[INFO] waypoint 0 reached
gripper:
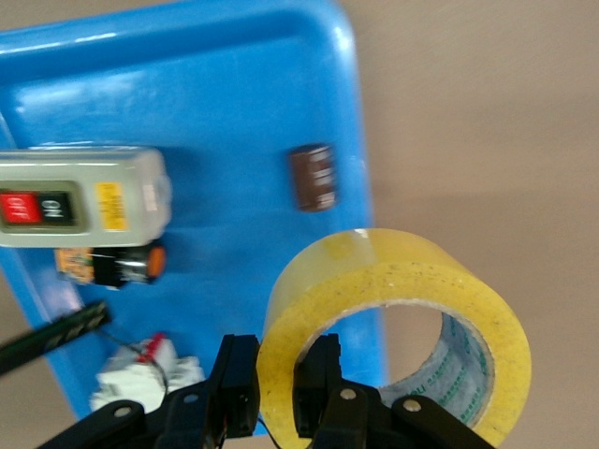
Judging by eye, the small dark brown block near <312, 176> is 23.7 centimetres from the camera.
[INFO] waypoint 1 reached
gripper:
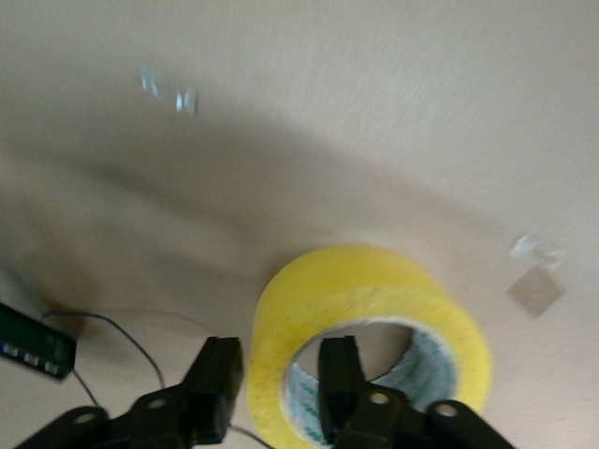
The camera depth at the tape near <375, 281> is 15.8 centimetres.
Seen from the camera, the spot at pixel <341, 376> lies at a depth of 10.8 centimetres.
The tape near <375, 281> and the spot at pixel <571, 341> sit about 16.3 centimetres from each other.
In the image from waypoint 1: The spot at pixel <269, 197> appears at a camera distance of 18.4 centimetres.
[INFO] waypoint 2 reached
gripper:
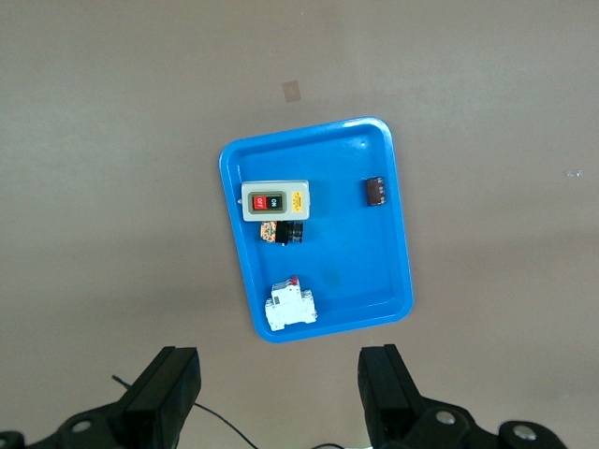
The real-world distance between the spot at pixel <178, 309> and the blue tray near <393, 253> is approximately 37.2 centimetres.
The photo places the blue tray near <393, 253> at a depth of 59.0 centimetres.
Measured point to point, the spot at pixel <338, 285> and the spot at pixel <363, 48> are 37.7 centimetres apart.
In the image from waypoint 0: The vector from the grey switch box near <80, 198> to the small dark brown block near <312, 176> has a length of 14.1 centimetres.
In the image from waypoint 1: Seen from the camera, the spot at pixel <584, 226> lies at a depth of 20.3 centimetres.
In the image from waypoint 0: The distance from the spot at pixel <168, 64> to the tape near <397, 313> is 25.8 centimetres.
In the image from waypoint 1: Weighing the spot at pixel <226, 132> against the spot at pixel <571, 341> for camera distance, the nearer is the spot at pixel <226, 132>.
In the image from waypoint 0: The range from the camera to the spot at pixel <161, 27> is 20.9 centimetres.
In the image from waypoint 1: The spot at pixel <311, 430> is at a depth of 17.5 centimetres.
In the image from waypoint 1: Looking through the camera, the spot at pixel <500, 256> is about 20.5 centimetres away.
